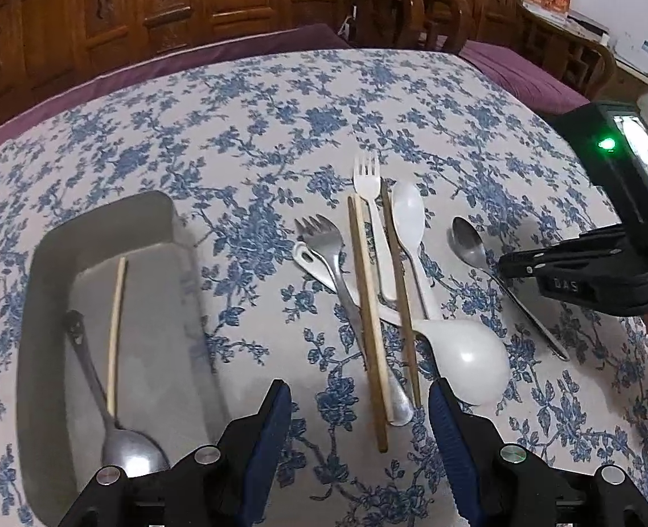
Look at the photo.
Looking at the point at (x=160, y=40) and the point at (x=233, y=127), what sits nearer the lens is the point at (x=233, y=127).
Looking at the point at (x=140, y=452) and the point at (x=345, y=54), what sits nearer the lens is the point at (x=140, y=452).
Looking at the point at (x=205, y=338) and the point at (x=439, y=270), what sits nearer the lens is the point at (x=205, y=338).
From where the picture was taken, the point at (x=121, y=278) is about 243 millimetres away.
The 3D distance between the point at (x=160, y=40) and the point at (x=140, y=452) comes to 1224 millimetres.
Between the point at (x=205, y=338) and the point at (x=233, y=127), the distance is 265 millimetres.
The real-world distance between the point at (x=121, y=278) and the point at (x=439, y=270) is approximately 249 millimetres.
